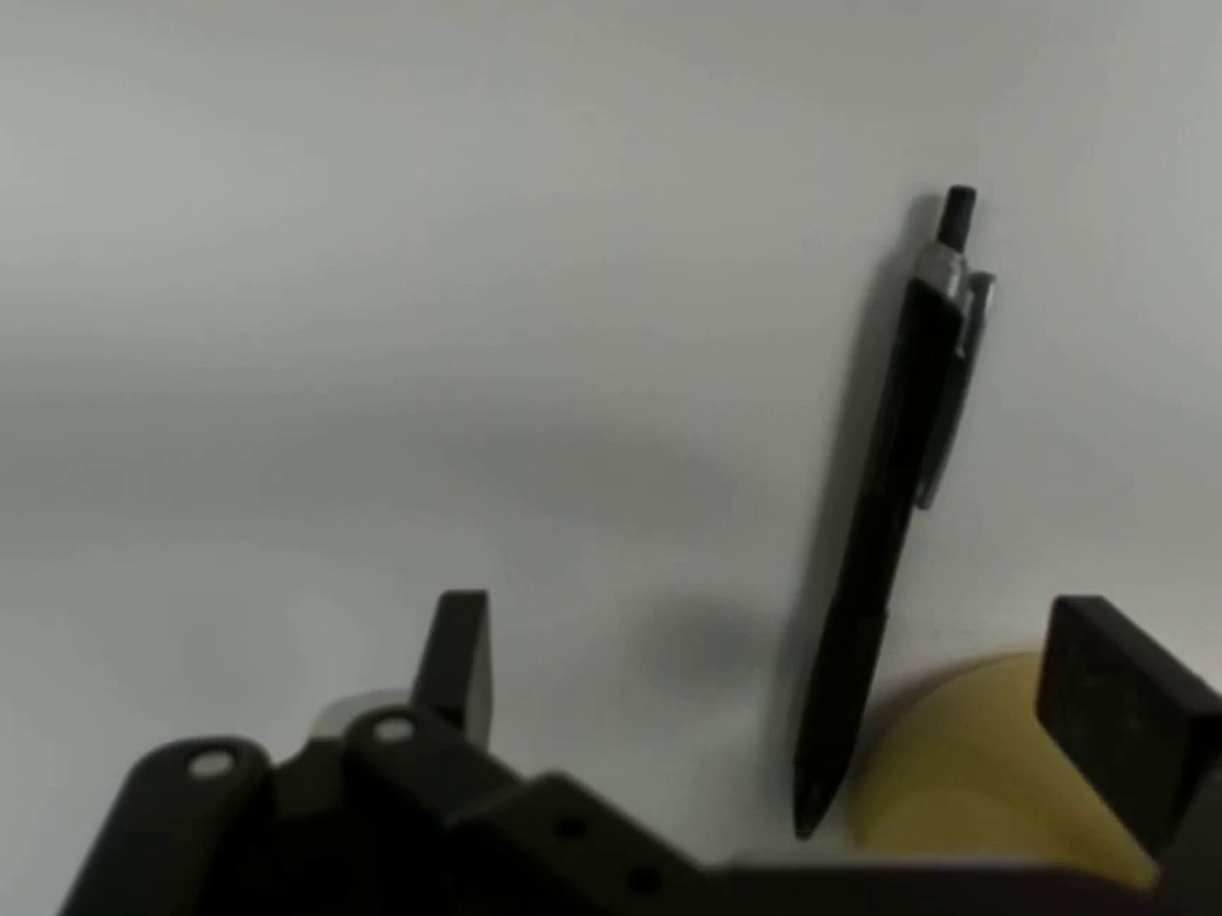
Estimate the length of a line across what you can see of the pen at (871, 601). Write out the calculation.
True size ≈ 14.3 cm
Opposite edges: (815, 828), (974, 191)
Apparent size = √((974 - 815)² + (828 - 191)²) = 657 px
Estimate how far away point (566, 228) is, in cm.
19.4
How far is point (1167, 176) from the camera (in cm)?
18.5
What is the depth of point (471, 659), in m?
0.133
